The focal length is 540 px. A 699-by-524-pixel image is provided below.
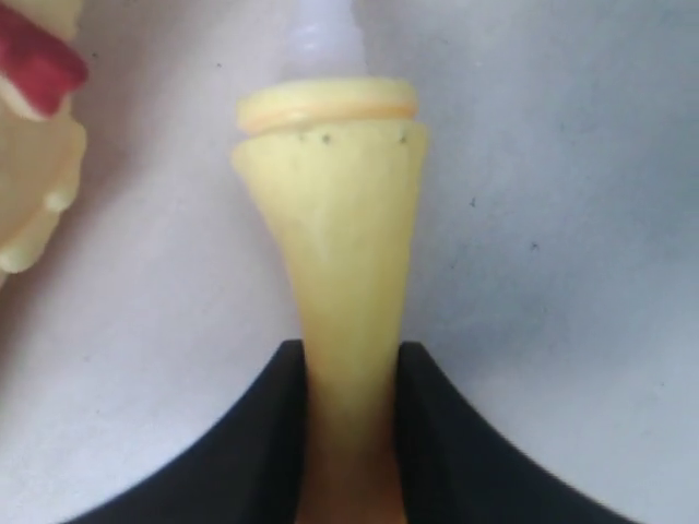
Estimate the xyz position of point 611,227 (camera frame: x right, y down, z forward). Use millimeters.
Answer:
(64, -2, 132)

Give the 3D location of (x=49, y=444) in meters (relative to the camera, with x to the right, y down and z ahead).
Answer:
(-0.069, 0.048, 0.125)

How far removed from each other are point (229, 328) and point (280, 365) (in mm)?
31

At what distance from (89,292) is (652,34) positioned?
14.9 cm

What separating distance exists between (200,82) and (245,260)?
0.142 feet

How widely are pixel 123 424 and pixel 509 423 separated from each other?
0.091 m

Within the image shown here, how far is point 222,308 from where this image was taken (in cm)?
12.7

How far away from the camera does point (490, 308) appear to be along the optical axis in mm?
130

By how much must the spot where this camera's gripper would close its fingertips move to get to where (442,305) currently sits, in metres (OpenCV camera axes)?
(0.021, -0.016, 0.010)

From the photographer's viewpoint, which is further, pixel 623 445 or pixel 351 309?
pixel 623 445

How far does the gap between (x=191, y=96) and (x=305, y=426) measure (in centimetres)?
8.3

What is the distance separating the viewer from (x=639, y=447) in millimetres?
132

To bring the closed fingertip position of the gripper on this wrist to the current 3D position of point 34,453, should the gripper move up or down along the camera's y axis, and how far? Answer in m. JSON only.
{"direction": "down", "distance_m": 0.018}

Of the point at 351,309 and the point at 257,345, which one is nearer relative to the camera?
the point at 351,309

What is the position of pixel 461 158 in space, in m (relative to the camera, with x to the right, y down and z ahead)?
(0.027, -0.019, 0.131)

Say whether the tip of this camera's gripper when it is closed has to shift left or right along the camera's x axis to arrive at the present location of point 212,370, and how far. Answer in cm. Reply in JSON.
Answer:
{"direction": "left", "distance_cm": 3.4}

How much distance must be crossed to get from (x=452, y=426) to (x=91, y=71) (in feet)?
0.362

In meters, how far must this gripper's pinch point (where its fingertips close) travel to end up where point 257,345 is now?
0.025

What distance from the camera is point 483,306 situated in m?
0.130

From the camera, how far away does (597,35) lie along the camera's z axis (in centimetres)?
13.3

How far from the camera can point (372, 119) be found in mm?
94

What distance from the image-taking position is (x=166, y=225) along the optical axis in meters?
0.127

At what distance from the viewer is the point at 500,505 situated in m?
0.062

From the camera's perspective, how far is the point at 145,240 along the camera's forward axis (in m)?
0.126

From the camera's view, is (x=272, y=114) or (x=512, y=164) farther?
(x=512, y=164)
